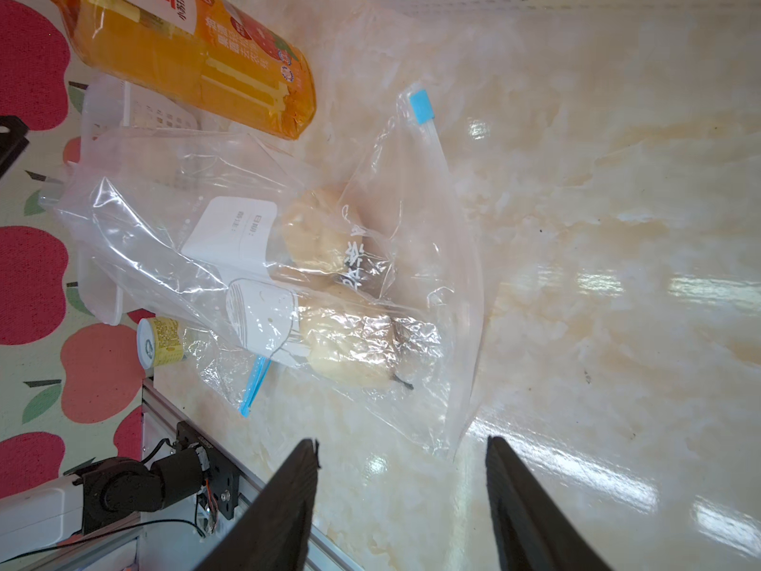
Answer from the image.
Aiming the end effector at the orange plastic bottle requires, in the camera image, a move up.
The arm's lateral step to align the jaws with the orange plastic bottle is 0.17 metres to the left.
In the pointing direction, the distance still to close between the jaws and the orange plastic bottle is 0.25 metres.
